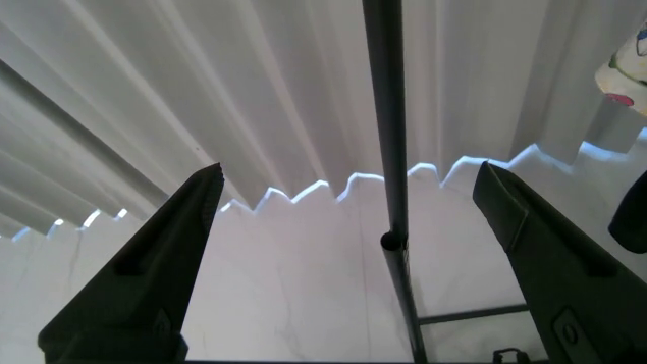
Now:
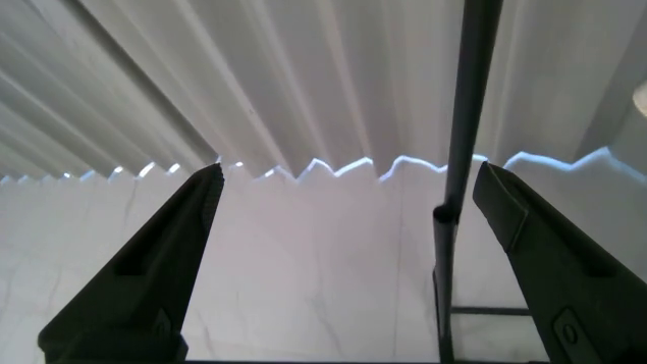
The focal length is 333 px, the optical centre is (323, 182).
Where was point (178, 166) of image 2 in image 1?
[126, 211]
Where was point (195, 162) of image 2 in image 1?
[143, 205]
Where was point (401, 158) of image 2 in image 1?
[355, 175]
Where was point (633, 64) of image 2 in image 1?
[543, 71]
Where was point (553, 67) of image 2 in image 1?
[478, 79]
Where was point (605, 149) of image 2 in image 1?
[534, 145]
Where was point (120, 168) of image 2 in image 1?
[61, 221]
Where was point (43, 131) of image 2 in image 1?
out of view
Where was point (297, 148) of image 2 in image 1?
[249, 179]
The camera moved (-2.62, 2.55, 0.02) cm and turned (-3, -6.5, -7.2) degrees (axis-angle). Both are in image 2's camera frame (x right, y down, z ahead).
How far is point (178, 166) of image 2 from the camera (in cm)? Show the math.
Same point in image 1: (126, 211)
Lens distortion: small
Without the rotation = (126, 211) rotated by (3, 6.5, 7.2) degrees = (173, 171)
Shift in x = 173 - 178 = -5 px, too small to triangulate
Depth ≈ 159.7 cm
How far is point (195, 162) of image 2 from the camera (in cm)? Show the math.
Same point in image 1: (143, 205)
Lens distortion: small
Without the rotation = (143, 205) rotated by (3, 6.5, 7.2) degrees = (189, 168)
Shift in x = 189 - 195 = -6 px, too small to triangulate
Depth ≈ 149.1 cm
